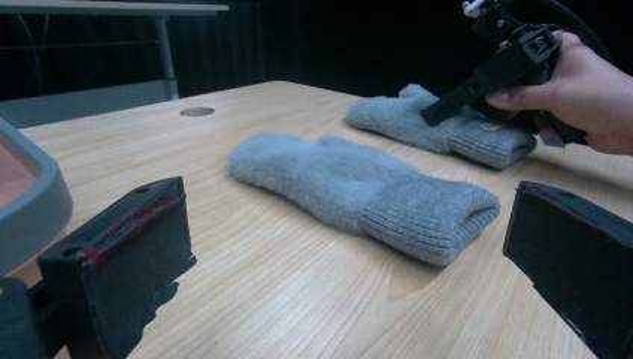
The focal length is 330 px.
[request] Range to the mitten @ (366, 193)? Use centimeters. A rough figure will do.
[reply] 23 cm
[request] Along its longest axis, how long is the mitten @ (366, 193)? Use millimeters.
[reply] 208 mm
